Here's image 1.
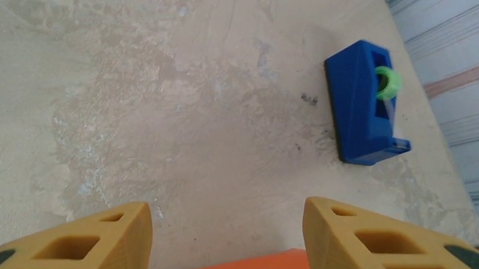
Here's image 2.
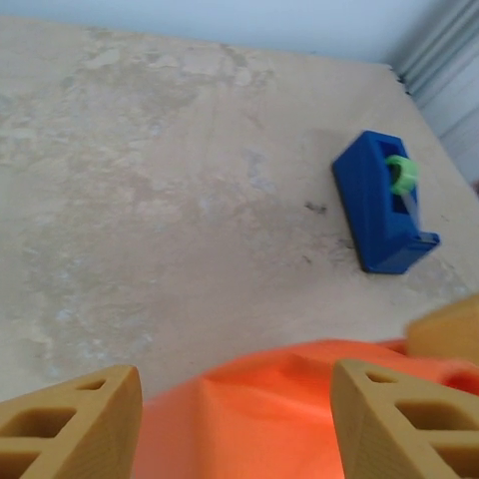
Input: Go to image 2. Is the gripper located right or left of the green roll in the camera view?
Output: left
